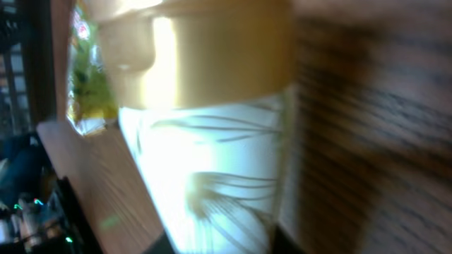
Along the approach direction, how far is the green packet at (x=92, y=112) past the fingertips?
14.8cm.
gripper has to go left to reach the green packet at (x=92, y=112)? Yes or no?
Yes.
